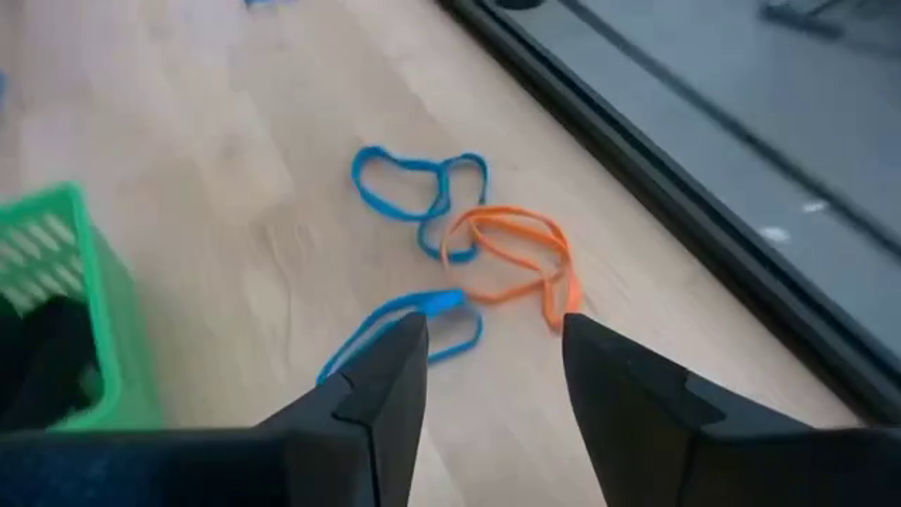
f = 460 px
If you covered the half of the photo that doesn't show the part of the green basket located at x=58, y=258, which half would stay visible, left or right? -> left
Should the camera pan right to bring the green basket located at x=58, y=258 to the centre of the shot? -> no
